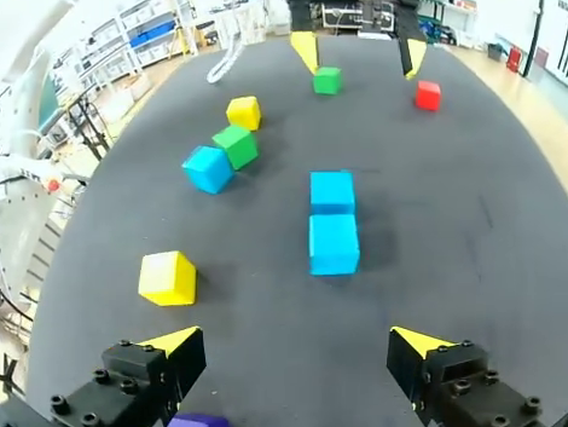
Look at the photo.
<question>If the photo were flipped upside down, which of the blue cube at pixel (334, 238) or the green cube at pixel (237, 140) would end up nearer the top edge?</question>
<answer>The blue cube</answer>
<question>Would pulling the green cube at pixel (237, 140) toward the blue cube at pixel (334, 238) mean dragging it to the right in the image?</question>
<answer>Yes</answer>
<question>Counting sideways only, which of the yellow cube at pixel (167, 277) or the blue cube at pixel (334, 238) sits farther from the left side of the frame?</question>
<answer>The blue cube</answer>
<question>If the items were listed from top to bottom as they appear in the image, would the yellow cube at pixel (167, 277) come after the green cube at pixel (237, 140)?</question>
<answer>Yes</answer>
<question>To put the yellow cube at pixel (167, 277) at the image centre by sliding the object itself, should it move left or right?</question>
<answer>Right</answer>
